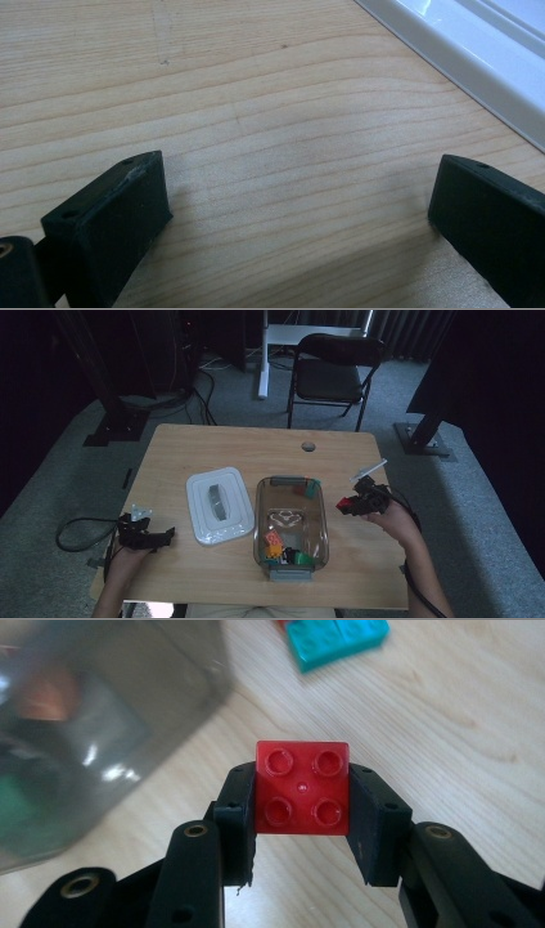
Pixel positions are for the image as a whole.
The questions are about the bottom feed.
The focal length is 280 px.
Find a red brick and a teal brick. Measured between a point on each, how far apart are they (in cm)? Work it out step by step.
Red brick: pixel (302, 787), depth ≈ 10.2 cm
Teal brick: pixel (335, 640), depth ≈ 18.8 cm
Difference across the image ≈ 10.1 cm
Depth difference = 18.8 - 10.2 = 8.6 cm
Total distance = sqrt(difference across the image^2 + depth difference^2) = sqrt(10.1^2 + 8.6^2) = 13.3 cm
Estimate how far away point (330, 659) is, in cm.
19.7
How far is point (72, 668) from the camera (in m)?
0.22
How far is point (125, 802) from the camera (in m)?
0.20
